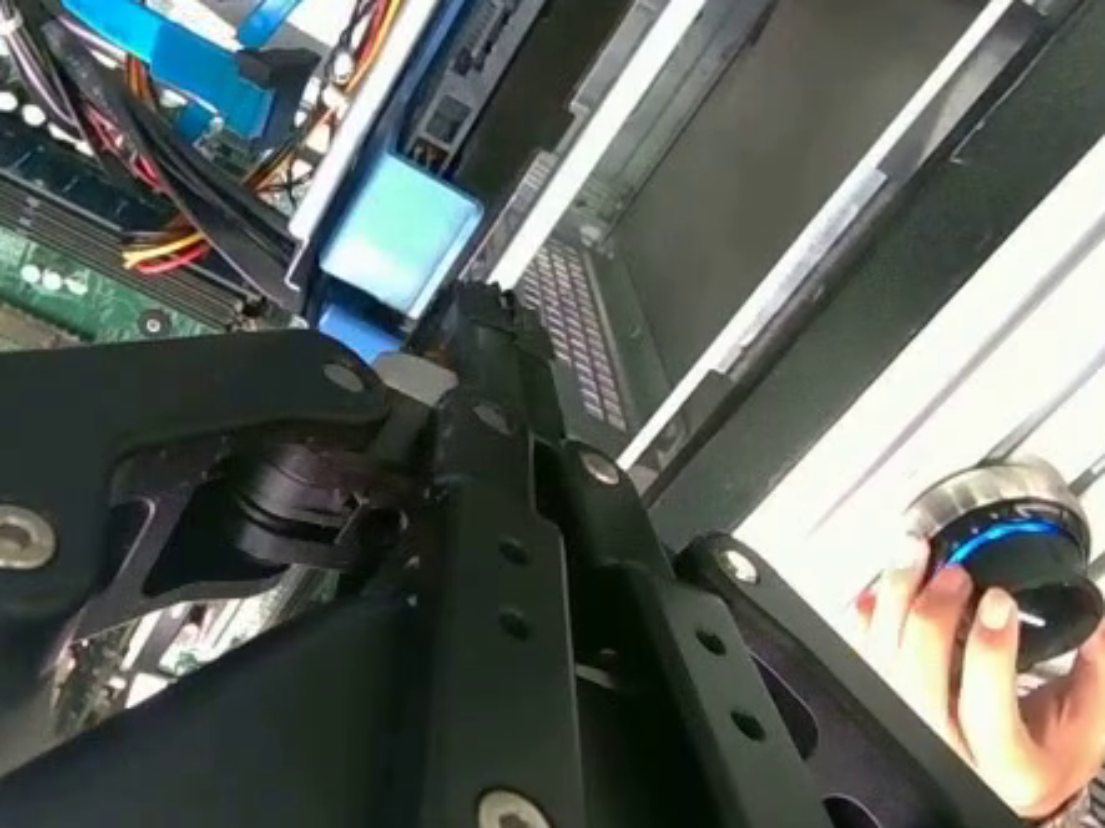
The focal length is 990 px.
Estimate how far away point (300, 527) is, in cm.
11.0
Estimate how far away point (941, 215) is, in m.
0.162
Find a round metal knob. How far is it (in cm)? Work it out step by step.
Pixel: (1006, 537)
Edge pixels: (972, 467), (1055, 657)
Span in the image = √((1055 − 972)² + (657 − 467)²) = 207 px
Real span ≈ 7.7 cm
Depth = focal length × real span / span in the image = 990 × 7.7 / 207 = 36.8 cm
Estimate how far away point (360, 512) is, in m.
0.112
